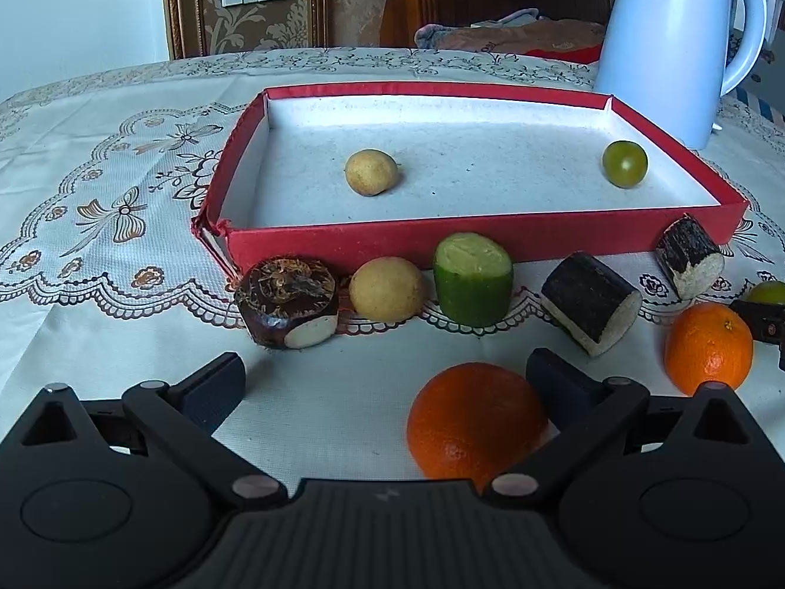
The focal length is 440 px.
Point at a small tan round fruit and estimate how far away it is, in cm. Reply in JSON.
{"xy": [369, 170], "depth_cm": 24.9}
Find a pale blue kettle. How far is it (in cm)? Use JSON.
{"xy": [664, 51], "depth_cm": 34.6}
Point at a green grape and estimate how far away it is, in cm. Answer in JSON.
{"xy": [625, 160], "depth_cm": 27.3}
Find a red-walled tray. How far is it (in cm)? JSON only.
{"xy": [513, 157], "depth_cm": 31.3}
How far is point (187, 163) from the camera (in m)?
0.302
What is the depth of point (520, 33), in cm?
118.6
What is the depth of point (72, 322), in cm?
17.3
